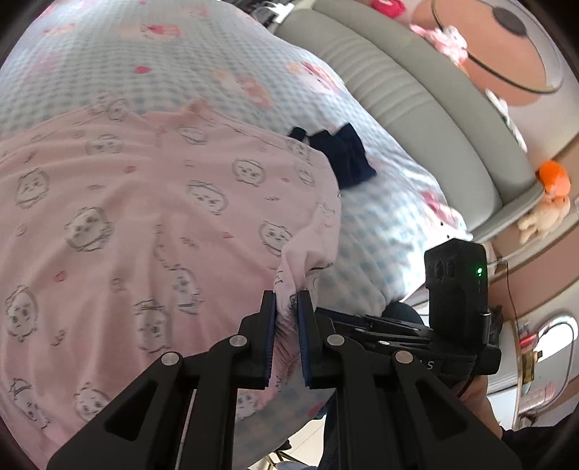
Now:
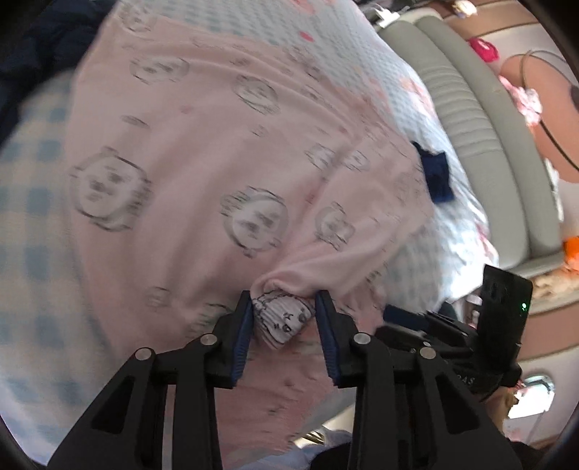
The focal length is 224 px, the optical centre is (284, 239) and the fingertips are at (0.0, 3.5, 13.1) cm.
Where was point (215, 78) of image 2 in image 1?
[5, 192]
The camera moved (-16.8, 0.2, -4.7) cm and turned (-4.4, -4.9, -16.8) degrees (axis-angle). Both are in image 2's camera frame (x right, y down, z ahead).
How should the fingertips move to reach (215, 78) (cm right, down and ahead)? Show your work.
Match in image 1: (5, 192)
Lens distortion: too large to triangulate
Depth by eye ≈ 12.4 cm
Right of the camera ≈ -4.9 cm
Down from the camera ≈ -11.5 cm
Offset = (right, down, depth) − fingertips = (-4.9, -11.5, 12.4) − (0.0, 3.5, 13.1) = (-4.9, -15.0, -0.7) cm
Between the fingers? no
